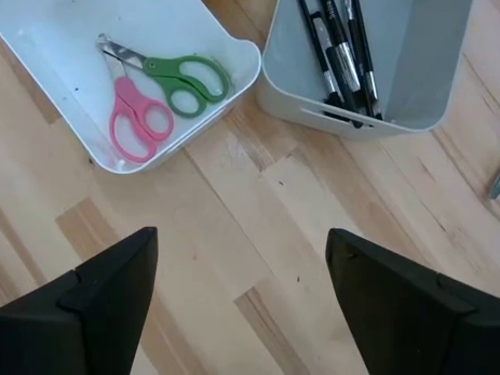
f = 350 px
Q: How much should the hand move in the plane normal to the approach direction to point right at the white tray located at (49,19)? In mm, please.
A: left: 160 millimetres, then up: 83 millimetres
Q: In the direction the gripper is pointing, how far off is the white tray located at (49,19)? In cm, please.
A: about 25.8 centimetres
